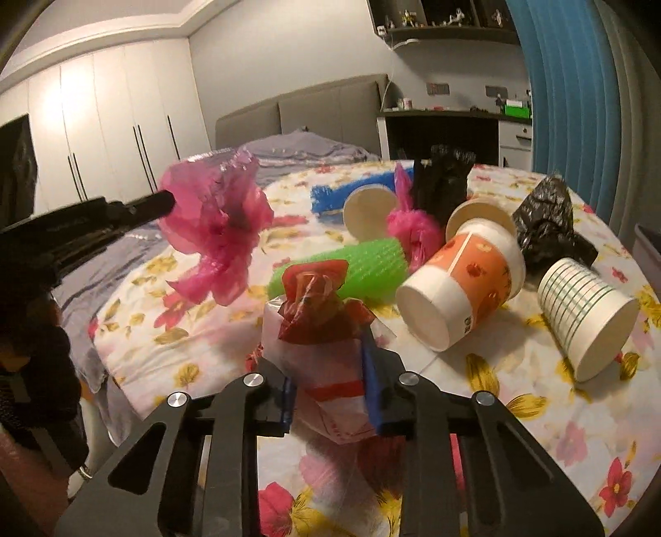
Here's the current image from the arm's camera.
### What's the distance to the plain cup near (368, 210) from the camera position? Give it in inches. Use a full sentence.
From the viewpoint of this photo, the plain cup near (368, 210) is 11.2 in away.

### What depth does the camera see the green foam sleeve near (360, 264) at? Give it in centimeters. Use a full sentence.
From the viewpoint of this photo, the green foam sleeve near (360, 264) is 21.3 cm away.

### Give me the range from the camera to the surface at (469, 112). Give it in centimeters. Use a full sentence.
The surface at (469, 112) has a depth from the camera of 106.9 cm.

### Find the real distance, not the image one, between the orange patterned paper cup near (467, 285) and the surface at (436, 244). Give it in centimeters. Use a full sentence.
The distance from the orange patterned paper cup near (467, 285) to the surface at (436, 244) is 10.6 cm.

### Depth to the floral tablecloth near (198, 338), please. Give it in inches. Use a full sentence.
In camera coordinates, the floral tablecloth near (198, 338) has a depth of 8.3 in.

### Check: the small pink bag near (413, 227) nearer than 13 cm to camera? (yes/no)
No

